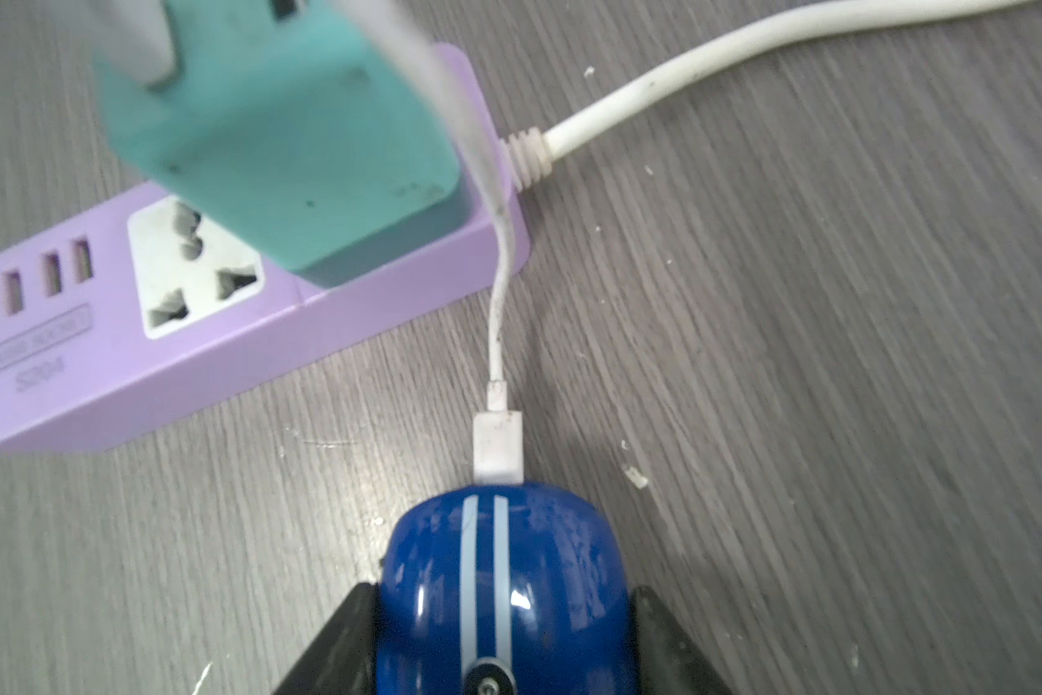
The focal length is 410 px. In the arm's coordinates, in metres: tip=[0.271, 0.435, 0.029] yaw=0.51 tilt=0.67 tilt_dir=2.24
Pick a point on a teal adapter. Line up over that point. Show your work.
Teal adapter: pixel (287, 131)
Spot straight below the gripper: (525, 605)
Gap right in the picture ≈ -0.026 m
Gap up in the picture ≈ 0.072 m
Picture right, in the arm's axes = (cos(yaw), sin(yaw)) = (cos(0.51), sin(0.51)) = (0.873, 0.488)
Picture up, in the arm's axes = (-sin(yaw), cos(yaw)) = (-0.488, 0.873)
Move = gap right × picture right + gap up × picture up = -0.026 × (0.873, 0.488) + 0.072 × (-0.488, 0.873) = (-0.058, 0.050) m
Goal = tip + move = (0.271, 0.435) + (-0.058, 0.050) = (0.213, 0.485) m
Length of the move = √((-0.058)² + 0.050²) = 0.077 m
Already lined up (within 0.02 m)? 0.077 ≥ 0.02, so no
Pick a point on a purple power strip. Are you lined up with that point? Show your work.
Purple power strip: pixel (66, 381)
Spot straight below the gripper: (525, 605)
Gap right in the picture ≈ -0.111 m
Gap up in the picture ≈ 0.047 m
Picture right, in the arm's axes = (cos(yaw), sin(yaw)) = (cos(0.51), sin(0.51)) = (0.873, 0.488)
Picture up, in the arm's axes = (-sin(yaw), cos(yaw)) = (-0.488, 0.873)
Move = gap right × picture right + gap up × picture up = -0.111 × (0.873, 0.488) + 0.047 × (-0.488, 0.873) = (-0.120, -0.013) m
Goal = tip + move = (0.271, 0.435) + (-0.120, -0.013) = (0.151, 0.422) m
Length of the move = √((-0.120)² + (-0.013)²) = 0.121 m
Lined up (within 0.02 m)? 0.121 ≥ 0.02, so no
